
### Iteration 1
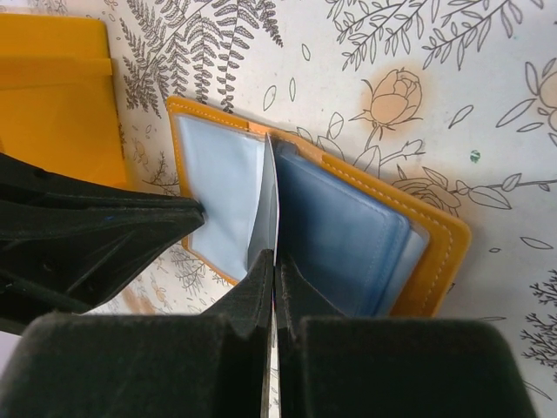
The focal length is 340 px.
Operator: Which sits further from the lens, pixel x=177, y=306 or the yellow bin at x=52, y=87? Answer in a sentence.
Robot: Of the yellow bin at x=52, y=87 and pixel x=177, y=306, the camera is farther from pixel x=177, y=306.

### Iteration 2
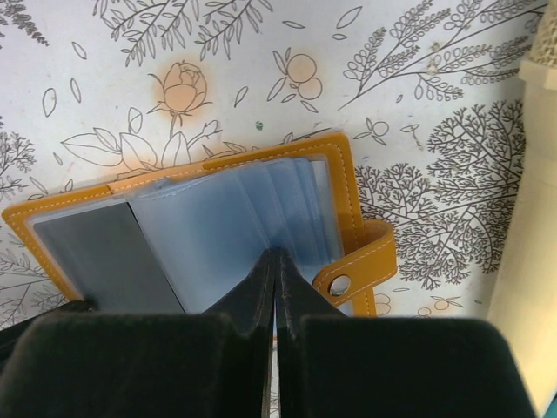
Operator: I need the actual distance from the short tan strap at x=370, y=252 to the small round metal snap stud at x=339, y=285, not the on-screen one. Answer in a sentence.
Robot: The straight-line distance between the short tan strap at x=370, y=252 and the small round metal snap stud at x=339, y=285 is 1.7 cm.
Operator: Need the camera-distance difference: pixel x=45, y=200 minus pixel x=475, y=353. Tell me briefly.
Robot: The range offset of pixel x=45, y=200 beyond pixel x=475, y=353 is 12.5 cm.

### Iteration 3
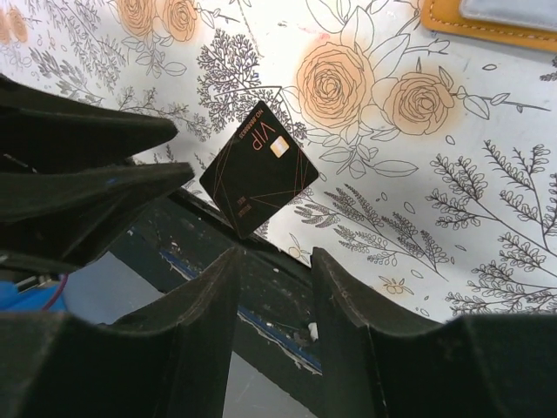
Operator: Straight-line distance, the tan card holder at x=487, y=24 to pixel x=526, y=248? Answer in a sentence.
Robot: Pixel x=526, y=248 lies at a distance from the tan card holder at x=487, y=24 of about 9.0 cm.
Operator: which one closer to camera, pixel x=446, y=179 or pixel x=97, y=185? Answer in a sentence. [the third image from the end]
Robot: Between pixel x=97, y=185 and pixel x=446, y=179, the nearer to the camera turns out to be pixel x=446, y=179.
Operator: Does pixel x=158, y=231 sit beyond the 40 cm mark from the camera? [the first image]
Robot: No.

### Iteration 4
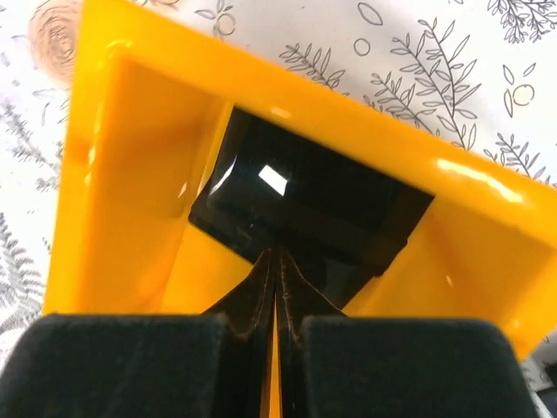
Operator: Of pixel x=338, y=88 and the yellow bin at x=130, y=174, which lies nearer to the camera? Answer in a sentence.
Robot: Of pixel x=338, y=88 and the yellow bin at x=130, y=174, the one in front from the camera's view is the yellow bin at x=130, y=174.
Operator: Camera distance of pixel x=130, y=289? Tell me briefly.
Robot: The camera is separated from pixel x=130, y=289 by 14.0 cm.
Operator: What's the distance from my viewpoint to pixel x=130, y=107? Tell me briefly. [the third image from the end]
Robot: Looking through the camera, pixel x=130, y=107 is about 13.2 cm away.

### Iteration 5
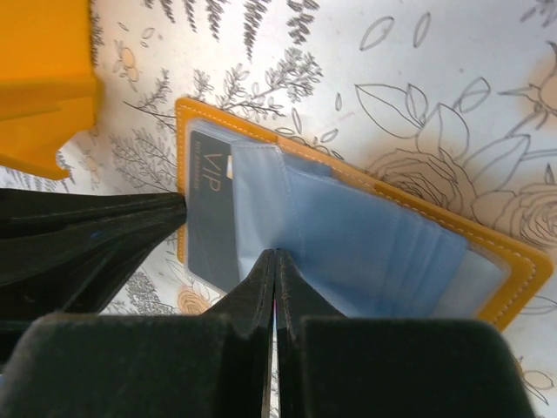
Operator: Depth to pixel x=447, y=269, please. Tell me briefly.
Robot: Pixel x=447, y=269 appears at a camera distance of 11.5 cm.
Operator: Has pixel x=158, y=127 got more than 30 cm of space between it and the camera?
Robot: No.
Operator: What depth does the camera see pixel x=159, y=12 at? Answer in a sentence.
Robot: In this image, the depth of pixel x=159, y=12 is roughly 14.9 cm.
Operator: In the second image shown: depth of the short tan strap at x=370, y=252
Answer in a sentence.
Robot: From where the picture was taken, the short tan strap at x=370, y=252 is about 13.0 cm away.
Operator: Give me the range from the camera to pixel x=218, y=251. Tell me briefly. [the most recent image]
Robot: In camera coordinates, pixel x=218, y=251 has a depth of 18.2 cm.
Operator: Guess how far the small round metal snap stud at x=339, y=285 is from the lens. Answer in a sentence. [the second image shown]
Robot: The depth of the small round metal snap stud at x=339, y=285 is 13.1 cm.
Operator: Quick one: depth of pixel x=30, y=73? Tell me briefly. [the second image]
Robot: The photo places pixel x=30, y=73 at a depth of 12.9 cm.
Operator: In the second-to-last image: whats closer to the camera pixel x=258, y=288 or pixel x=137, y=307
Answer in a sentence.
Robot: Of pixel x=137, y=307 and pixel x=258, y=288, the one nearer the lens is pixel x=258, y=288.
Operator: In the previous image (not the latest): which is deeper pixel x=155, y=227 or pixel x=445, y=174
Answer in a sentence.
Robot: As for pixel x=155, y=227 and pixel x=445, y=174, the farther away is pixel x=155, y=227.
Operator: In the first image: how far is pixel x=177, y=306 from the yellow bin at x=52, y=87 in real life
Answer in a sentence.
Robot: The straight-line distance between the yellow bin at x=52, y=87 and pixel x=177, y=306 is 18.2 cm.
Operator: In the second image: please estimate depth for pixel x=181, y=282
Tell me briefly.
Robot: Measured from the camera, pixel x=181, y=282 is 16.3 cm away.
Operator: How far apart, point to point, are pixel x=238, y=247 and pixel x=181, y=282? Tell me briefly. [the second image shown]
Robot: Pixel x=238, y=247 and pixel x=181, y=282 sit about 3.5 cm from each other.
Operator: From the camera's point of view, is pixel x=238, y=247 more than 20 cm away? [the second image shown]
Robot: No.
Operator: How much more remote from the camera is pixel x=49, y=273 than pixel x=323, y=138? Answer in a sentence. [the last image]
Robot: Along the optical axis, pixel x=49, y=273 lies beyond pixel x=323, y=138 by 2.0 cm.
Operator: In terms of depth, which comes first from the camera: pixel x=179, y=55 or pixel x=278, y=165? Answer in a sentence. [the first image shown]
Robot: Comparing pixel x=179, y=55 with pixel x=278, y=165, the nearer to the camera is pixel x=278, y=165.
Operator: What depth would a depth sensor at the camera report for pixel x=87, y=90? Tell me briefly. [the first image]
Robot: Looking through the camera, pixel x=87, y=90 is about 21.7 cm away.
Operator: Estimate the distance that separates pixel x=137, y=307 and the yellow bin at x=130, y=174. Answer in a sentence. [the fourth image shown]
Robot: Going straight from pixel x=137, y=307 to the yellow bin at x=130, y=174 covers 8.4 cm.
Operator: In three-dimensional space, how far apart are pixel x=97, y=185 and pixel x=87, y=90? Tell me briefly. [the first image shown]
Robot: distance from pixel x=97, y=185 to pixel x=87, y=90 is roughly 8.0 cm
